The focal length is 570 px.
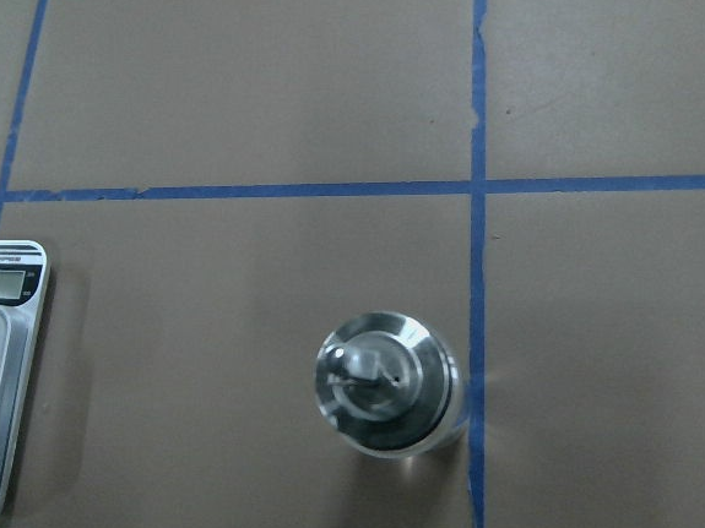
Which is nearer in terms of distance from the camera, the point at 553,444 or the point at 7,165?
the point at 553,444

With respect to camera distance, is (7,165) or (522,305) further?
(7,165)

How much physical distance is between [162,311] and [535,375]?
268 mm

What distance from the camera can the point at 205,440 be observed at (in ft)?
1.29

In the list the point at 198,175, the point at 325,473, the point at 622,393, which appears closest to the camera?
the point at 622,393

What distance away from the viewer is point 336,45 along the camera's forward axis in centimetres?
45.2

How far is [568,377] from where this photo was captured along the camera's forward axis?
14.02 inches

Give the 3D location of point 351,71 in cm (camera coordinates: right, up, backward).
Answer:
(-0.1, 15.1, -44.4)

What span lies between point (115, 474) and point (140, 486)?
0.82 inches

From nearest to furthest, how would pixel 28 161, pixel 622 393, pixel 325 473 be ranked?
pixel 622 393 → pixel 325 473 → pixel 28 161

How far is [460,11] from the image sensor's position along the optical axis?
1.436ft

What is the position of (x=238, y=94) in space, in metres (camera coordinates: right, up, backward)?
(-0.092, 0.137, -0.459)

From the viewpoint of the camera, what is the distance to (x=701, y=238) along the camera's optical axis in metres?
0.36

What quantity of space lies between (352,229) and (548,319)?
0.15m

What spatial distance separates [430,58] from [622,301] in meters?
0.23

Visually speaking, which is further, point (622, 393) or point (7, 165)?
point (7, 165)

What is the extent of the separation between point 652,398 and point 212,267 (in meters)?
0.31

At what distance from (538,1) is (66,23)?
412 mm

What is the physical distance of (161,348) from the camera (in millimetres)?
417

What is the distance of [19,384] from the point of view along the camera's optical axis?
1.359ft

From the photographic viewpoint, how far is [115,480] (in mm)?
399

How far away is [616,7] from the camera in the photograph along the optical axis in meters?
0.41

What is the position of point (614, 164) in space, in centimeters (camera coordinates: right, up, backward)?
(17.9, 6.8, -38.4)
